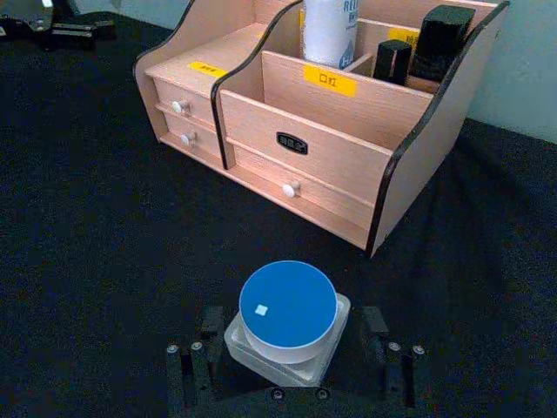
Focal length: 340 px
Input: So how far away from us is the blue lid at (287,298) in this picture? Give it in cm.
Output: About 18.8 centimeters.
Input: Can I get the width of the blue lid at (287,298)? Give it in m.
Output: Something like 0.052 meters.
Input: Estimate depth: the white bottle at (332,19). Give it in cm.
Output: Roughly 26.2 centimeters.
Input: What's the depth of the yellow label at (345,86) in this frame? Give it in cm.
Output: 27.4 centimeters, roughly.
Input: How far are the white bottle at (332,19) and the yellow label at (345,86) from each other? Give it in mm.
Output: Best guess: 51 millimeters.
